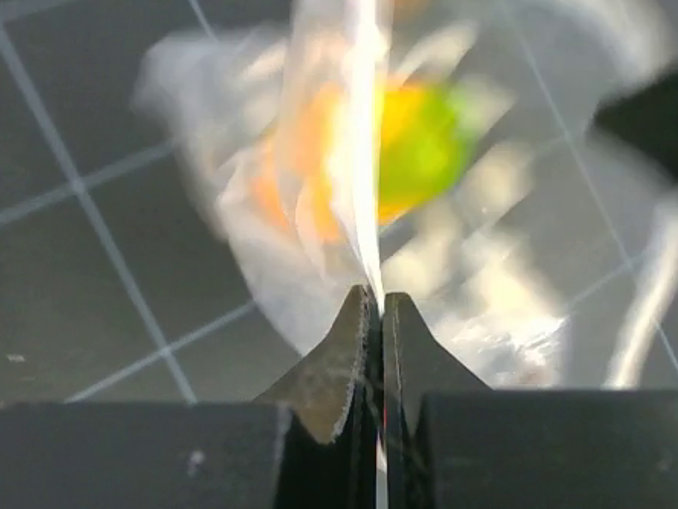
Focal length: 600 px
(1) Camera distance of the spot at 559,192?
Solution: Around 43.3 centimeters
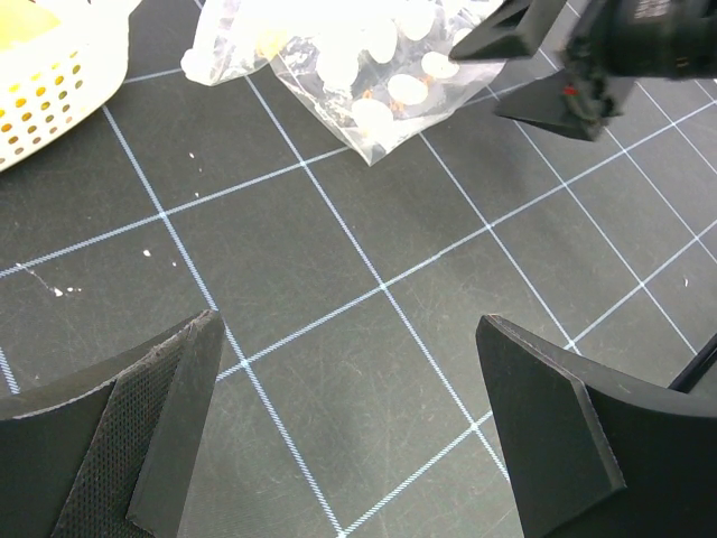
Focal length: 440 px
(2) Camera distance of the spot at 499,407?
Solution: Around 13.1 centimeters
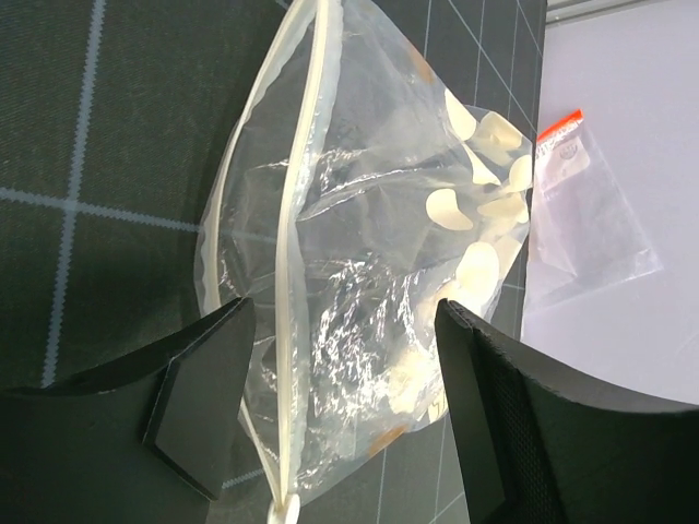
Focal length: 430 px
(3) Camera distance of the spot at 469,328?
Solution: Around 11.9 centimeters
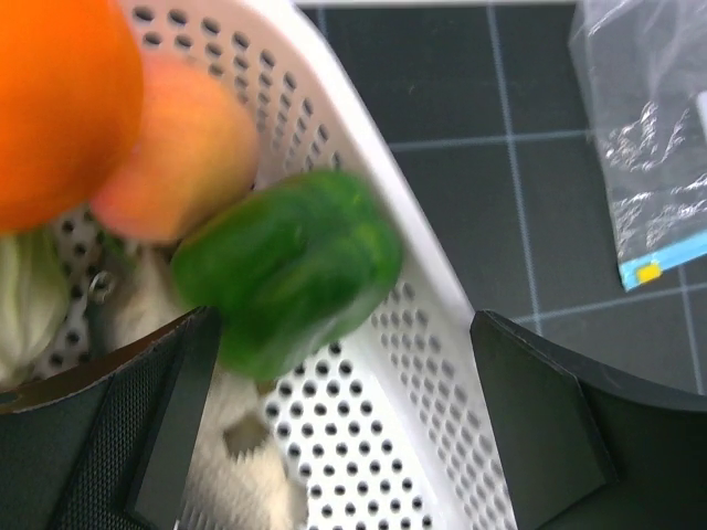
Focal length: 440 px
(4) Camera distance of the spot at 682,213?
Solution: Around 26.2 centimeters
